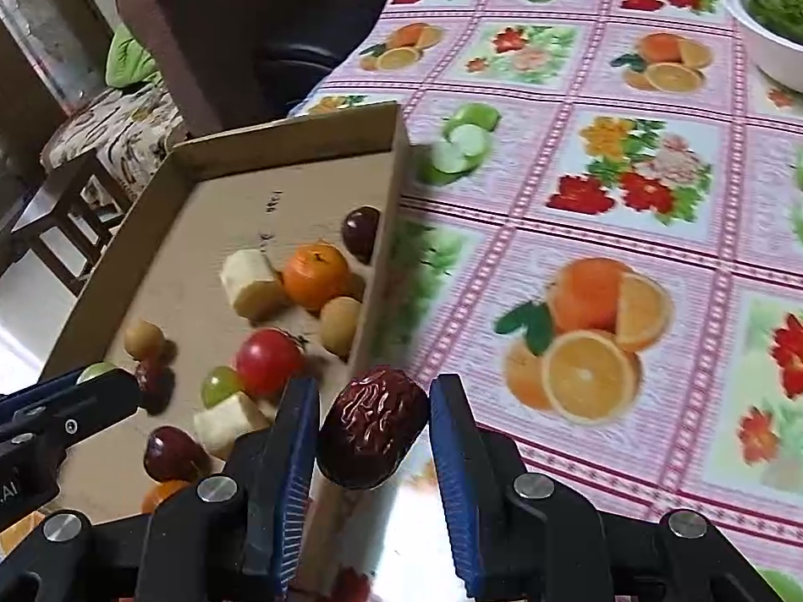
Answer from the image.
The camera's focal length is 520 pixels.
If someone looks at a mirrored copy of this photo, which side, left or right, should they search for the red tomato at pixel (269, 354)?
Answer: Right
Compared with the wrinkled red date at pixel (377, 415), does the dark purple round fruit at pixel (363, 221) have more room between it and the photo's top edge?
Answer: No
